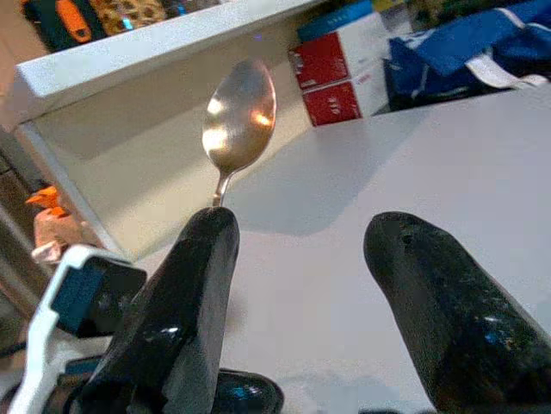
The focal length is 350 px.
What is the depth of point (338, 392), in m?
0.25
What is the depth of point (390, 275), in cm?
8.8
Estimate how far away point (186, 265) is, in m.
0.07
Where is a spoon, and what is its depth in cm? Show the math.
Pixel: (238, 128)
Endpoints: (203, 126), (269, 140)
Apparent span = √((269 - 203)² + (140 - 126)²) = 67 px
True span ≈ 3.9 cm
Distance = focal length · true span / apparent span = 350 · 3.9 / 67 = 20.4 cm
